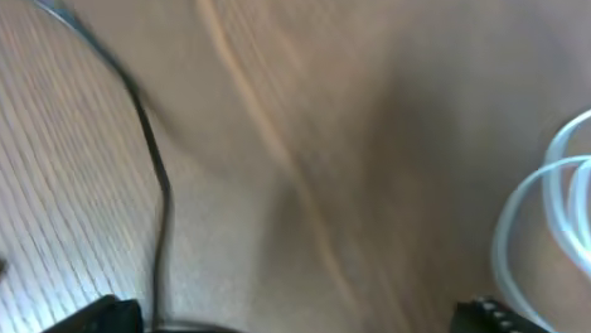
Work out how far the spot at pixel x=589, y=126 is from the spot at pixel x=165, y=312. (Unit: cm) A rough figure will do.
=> About 31cm apart.
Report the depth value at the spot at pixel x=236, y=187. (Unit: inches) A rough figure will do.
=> About 9in from the camera.
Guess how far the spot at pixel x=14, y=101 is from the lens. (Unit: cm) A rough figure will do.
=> Roughly 22cm.
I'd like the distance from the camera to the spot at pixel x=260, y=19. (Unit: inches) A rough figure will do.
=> Close to 10in.
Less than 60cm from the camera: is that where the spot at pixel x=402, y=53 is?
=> yep
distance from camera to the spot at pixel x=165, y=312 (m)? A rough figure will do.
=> Close to 0.21m.
